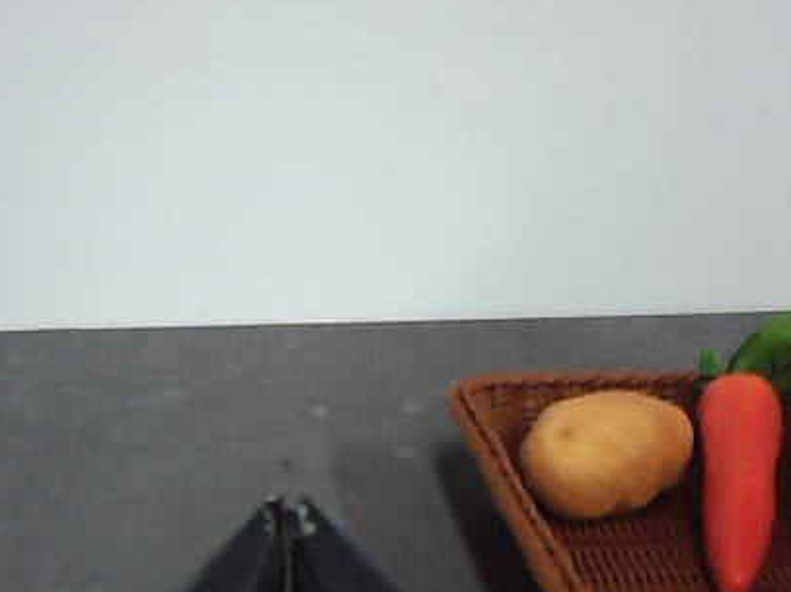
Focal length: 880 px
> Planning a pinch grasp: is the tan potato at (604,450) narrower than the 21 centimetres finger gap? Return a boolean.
True
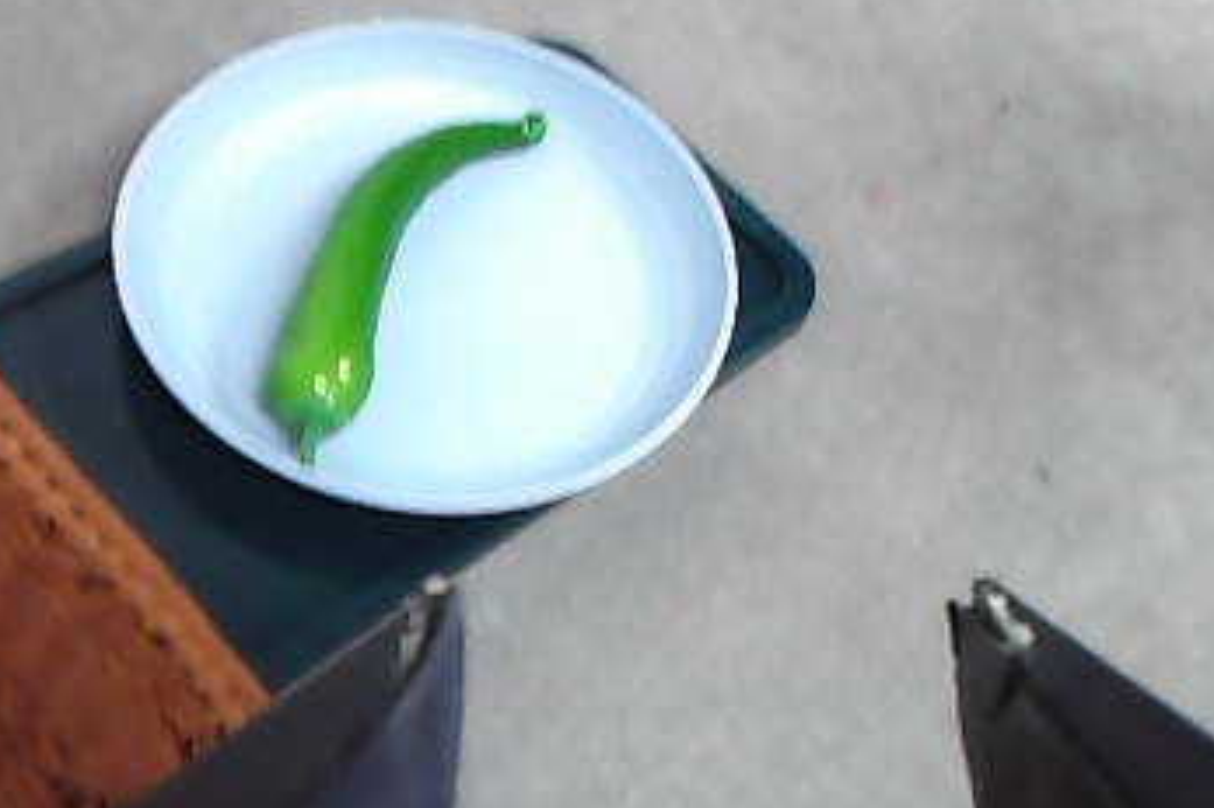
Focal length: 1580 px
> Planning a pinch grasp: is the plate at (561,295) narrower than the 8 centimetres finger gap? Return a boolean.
False
